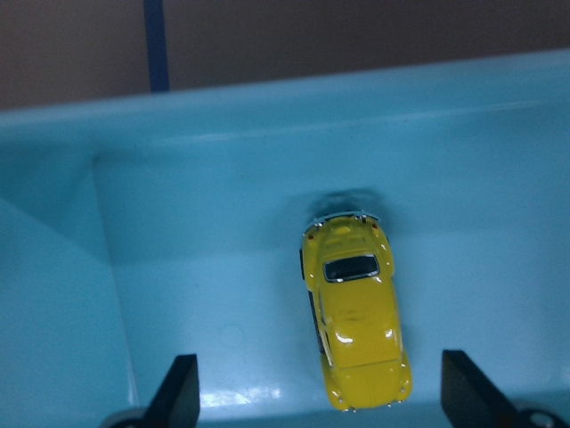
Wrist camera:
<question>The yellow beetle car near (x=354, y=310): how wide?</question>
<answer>about 42 mm</answer>
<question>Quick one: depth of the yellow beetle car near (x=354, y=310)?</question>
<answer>about 199 mm</answer>
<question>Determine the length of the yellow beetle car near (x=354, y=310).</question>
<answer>about 100 mm</answer>
